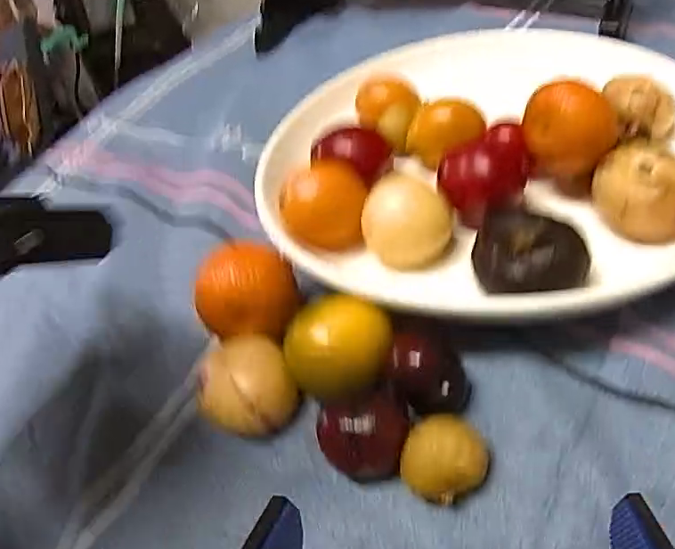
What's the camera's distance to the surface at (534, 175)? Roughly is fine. ~26 cm.
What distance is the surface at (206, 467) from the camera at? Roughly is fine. ~21 cm.
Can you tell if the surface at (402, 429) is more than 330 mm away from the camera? No.
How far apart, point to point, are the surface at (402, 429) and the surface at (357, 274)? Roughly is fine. ~8 cm.
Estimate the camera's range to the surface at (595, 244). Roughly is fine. ~22 cm.
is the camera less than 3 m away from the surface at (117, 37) Yes.
